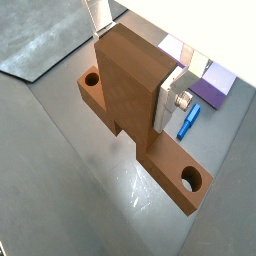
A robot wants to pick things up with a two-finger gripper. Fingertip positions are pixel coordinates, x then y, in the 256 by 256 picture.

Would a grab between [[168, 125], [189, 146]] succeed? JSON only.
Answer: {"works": false, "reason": "off_balance"}

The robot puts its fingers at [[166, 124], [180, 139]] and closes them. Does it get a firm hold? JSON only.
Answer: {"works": false, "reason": "off_balance"}

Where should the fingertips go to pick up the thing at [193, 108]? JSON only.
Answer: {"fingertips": [[181, 117], [195, 129]]}

